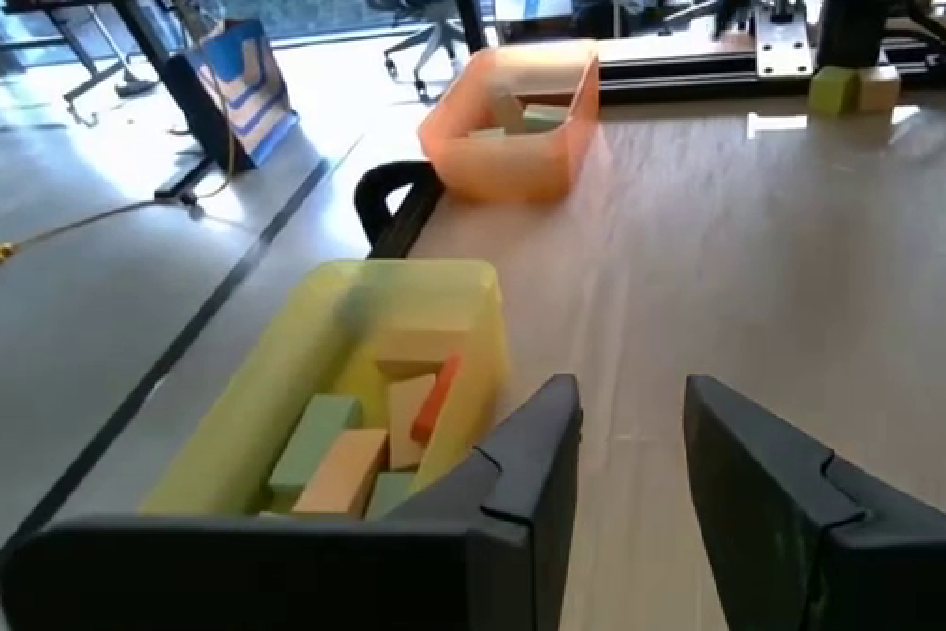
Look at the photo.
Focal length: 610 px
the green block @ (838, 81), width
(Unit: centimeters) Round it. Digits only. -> 4
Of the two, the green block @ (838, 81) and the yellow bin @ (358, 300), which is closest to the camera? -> yellow bin
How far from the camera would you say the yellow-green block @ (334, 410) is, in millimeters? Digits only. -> 357
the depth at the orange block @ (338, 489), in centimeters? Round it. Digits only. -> 31
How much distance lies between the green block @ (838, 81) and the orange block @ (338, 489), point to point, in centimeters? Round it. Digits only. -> 50
